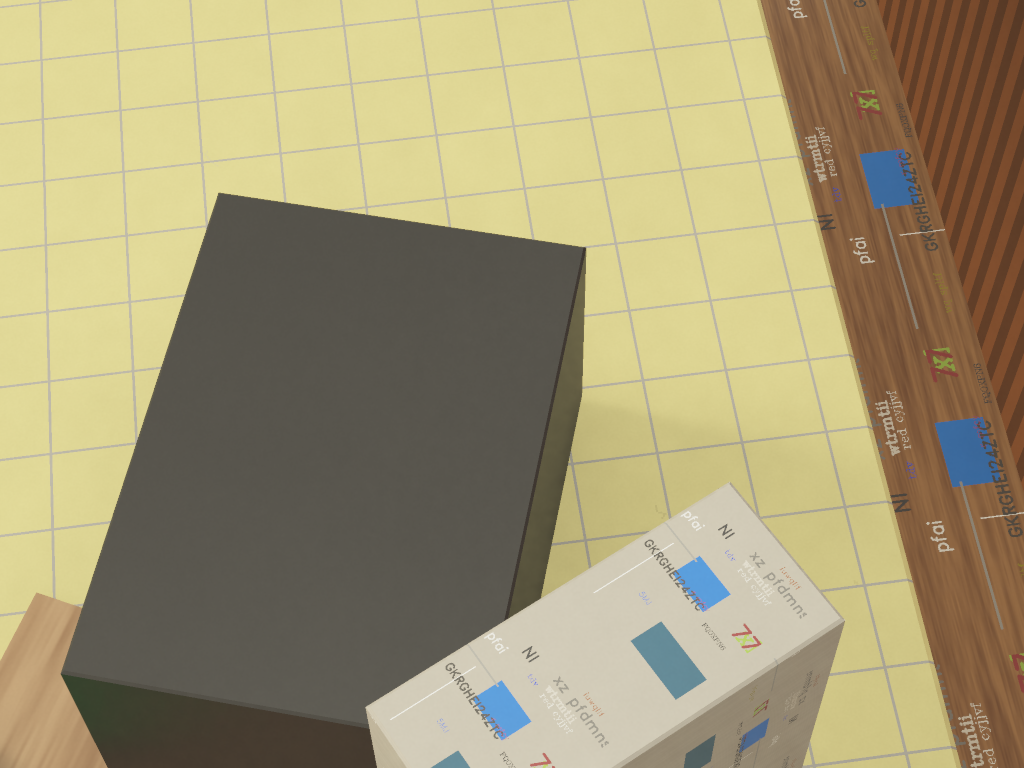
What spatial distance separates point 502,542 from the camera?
559mm

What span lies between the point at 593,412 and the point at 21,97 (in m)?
0.245

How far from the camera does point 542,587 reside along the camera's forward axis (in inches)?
25.36

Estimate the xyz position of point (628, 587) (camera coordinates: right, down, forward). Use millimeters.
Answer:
(25, 43, 441)

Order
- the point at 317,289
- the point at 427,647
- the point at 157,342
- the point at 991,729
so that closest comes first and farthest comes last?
1. the point at 427,647
2. the point at 317,289
3. the point at 157,342
4. the point at 991,729

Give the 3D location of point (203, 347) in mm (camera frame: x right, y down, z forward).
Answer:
(-88, -10, 593)

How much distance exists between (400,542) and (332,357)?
63mm

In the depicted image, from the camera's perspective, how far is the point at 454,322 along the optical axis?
1.955 ft

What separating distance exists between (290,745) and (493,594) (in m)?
0.068

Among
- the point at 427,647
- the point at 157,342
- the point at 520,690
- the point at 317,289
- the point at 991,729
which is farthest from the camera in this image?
the point at 991,729

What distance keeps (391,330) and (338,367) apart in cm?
1.9

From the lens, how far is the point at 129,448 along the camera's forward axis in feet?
2.222

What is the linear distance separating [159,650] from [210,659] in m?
0.014

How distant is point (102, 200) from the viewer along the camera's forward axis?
72.9cm

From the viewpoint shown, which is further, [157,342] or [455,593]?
[157,342]

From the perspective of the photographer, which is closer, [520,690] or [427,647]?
[520,690]

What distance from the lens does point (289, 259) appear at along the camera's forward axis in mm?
608

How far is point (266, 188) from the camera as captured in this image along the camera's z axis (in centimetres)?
73.1

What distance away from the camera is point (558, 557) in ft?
2.147

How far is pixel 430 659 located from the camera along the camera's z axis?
542 millimetres

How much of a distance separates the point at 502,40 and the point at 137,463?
10.31 inches

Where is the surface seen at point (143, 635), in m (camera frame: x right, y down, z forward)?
(-0.097, 0.066, 0.546)
